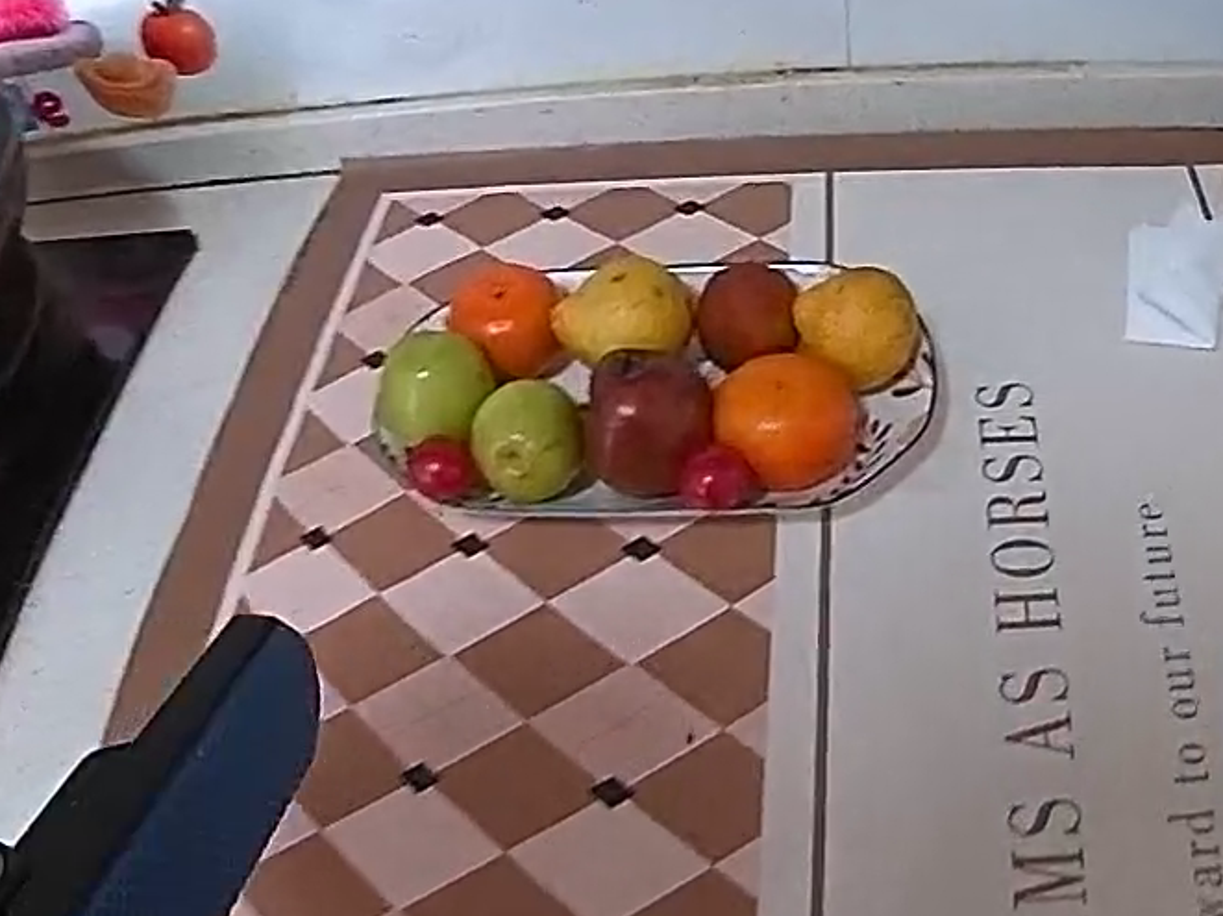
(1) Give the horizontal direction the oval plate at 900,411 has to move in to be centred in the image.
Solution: left
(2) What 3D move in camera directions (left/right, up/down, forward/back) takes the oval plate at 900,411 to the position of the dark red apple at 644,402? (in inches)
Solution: left 4.6, up 0.3, back 1.9
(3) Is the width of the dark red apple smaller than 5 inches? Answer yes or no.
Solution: Yes.
